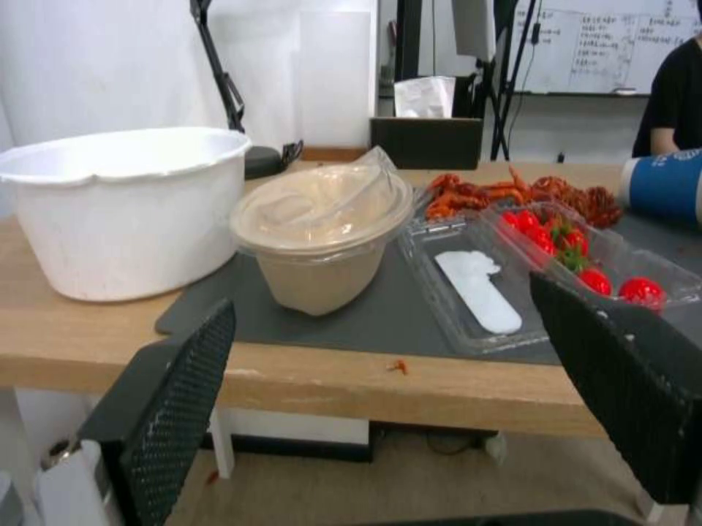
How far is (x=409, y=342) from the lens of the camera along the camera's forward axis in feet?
0.904

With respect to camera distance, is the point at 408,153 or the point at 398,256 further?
the point at 408,153

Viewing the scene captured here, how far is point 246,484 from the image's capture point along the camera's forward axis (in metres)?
1.105

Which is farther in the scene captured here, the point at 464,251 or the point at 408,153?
the point at 408,153

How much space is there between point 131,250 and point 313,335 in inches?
6.37

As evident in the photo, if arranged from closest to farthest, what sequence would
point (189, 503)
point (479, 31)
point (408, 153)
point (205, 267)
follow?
1. point (205, 267)
2. point (408, 153)
3. point (189, 503)
4. point (479, 31)

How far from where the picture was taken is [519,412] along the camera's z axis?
22.9cm

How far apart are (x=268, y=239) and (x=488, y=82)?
203.0 centimetres

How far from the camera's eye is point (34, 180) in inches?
10.37

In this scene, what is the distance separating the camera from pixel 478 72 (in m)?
2.087

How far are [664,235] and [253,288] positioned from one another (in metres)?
0.516

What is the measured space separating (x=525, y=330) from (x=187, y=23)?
2.744 ft

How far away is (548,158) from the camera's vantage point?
282.7 centimetres

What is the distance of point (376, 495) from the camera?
1078 mm

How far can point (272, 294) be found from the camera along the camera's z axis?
331 mm

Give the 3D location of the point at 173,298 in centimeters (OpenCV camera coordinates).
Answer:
(-15.8, 2.1, 32.8)

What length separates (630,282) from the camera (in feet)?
0.946

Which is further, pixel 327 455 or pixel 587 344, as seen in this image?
pixel 327 455

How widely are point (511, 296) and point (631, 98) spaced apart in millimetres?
3163

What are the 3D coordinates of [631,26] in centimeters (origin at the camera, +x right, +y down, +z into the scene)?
(185.2, -118.3, 231.8)

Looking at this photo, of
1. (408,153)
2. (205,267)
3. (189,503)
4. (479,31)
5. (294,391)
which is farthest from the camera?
(479,31)

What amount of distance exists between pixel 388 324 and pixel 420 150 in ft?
1.650

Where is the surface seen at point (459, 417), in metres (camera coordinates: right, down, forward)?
(0.073, 0.073, 0.235)
